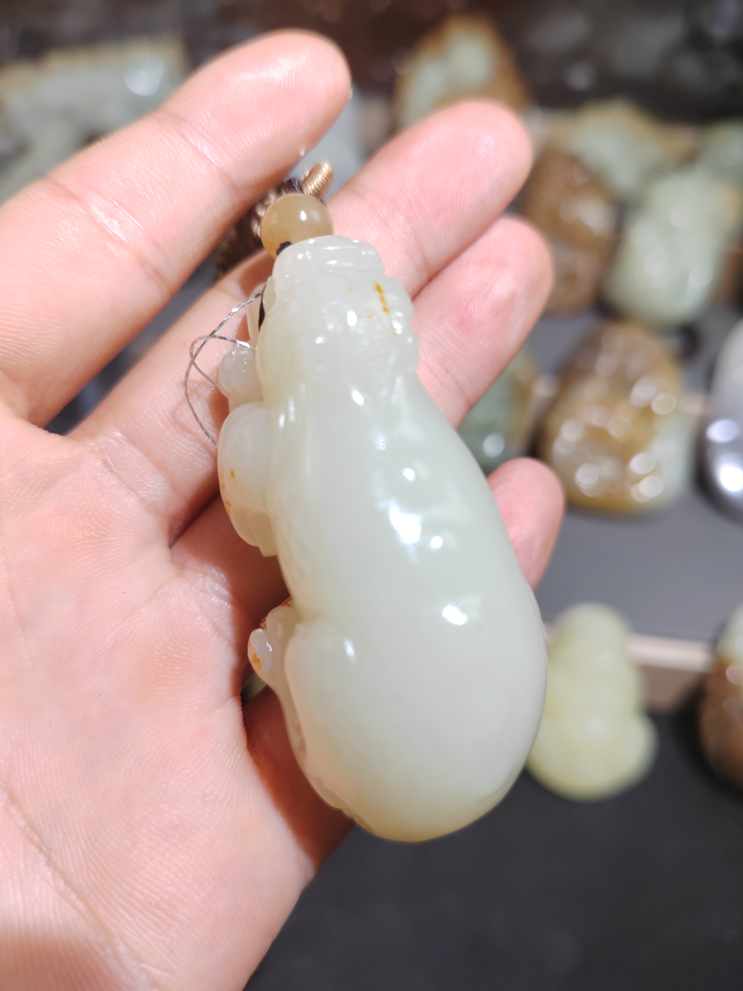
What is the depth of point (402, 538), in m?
0.084
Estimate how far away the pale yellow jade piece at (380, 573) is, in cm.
10.0
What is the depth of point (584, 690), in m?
0.280
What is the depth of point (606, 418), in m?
0.317
